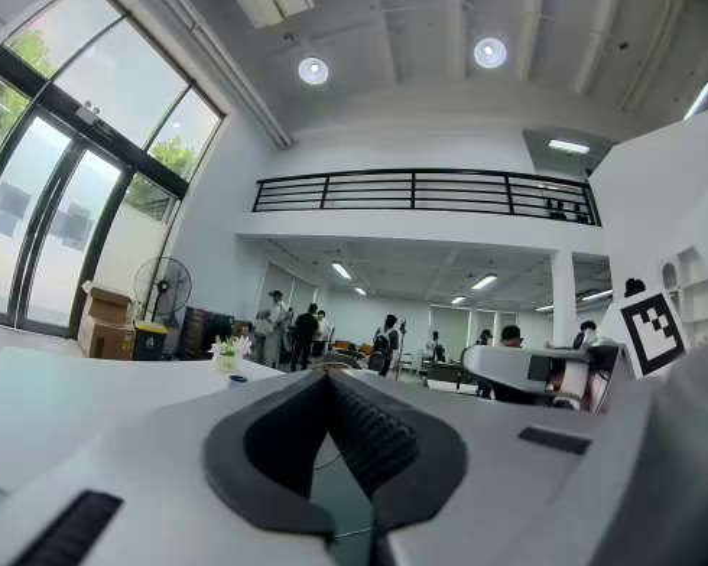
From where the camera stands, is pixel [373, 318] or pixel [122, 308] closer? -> pixel [122, 308]
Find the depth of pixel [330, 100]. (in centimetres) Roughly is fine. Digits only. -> 386
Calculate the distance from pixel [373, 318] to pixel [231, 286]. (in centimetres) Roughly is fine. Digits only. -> 422
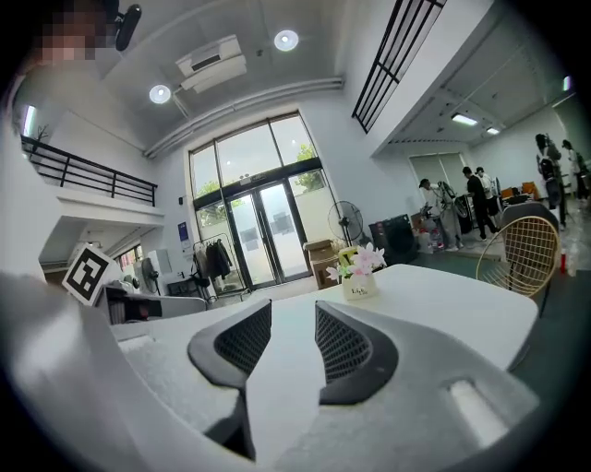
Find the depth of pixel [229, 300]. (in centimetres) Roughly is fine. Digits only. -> 277
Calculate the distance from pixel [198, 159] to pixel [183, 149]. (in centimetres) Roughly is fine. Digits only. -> 56
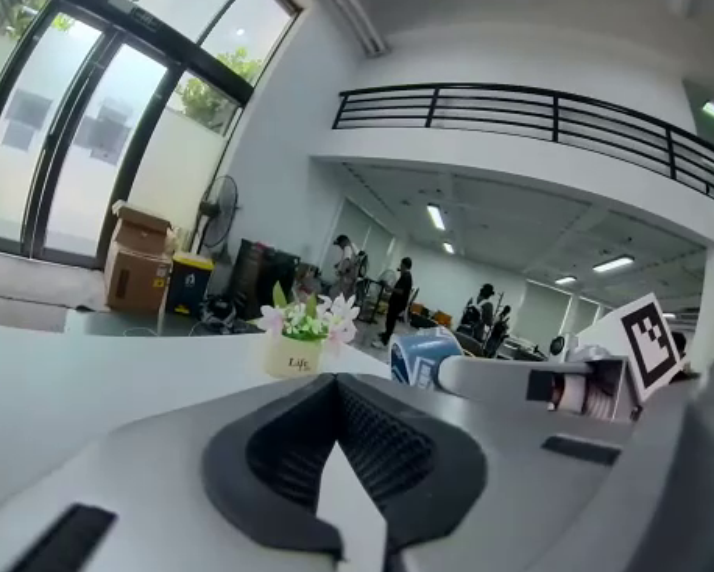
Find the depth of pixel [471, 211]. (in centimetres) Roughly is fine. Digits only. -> 378
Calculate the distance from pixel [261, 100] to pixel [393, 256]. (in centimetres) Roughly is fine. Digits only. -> 504
